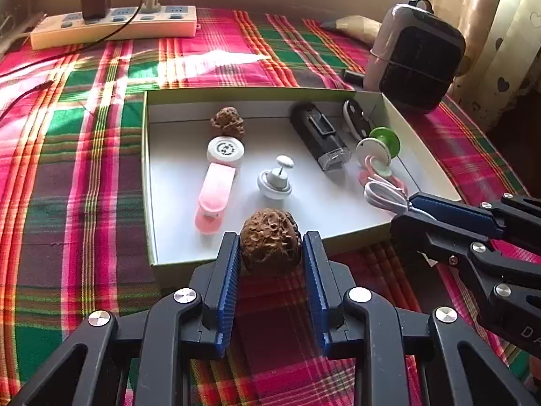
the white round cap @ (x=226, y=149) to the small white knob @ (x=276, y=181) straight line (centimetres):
4
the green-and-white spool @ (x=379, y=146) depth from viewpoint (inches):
9
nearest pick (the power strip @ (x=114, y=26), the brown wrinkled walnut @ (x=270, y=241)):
brown wrinkled walnut
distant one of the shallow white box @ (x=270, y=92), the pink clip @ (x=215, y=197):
shallow white box
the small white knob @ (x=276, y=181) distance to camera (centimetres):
20
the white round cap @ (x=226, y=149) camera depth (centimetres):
21
